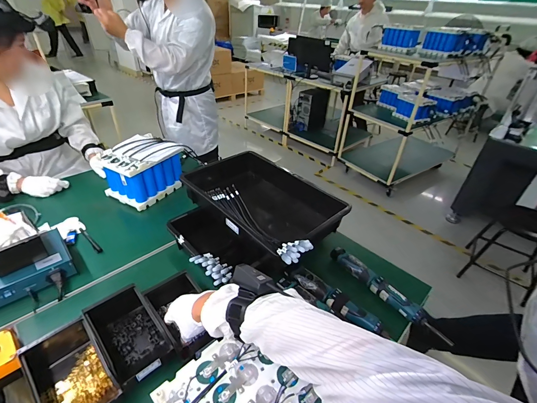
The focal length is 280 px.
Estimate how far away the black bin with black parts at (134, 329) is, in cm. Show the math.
Opposite edges: (107, 296), (147, 368)
Physical size ≈ 16.1 cm
Apparent size = √((147 - 107)² + (368 - 296)²) = 82 px
Depth = focal length × physical size / apparent size = 280 × 16.1 / 82 = 55.0 cm
